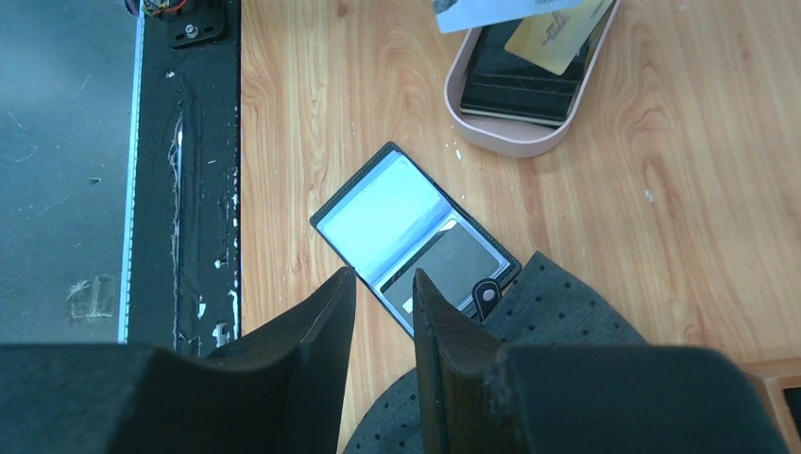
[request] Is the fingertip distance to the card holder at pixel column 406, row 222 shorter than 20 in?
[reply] yes
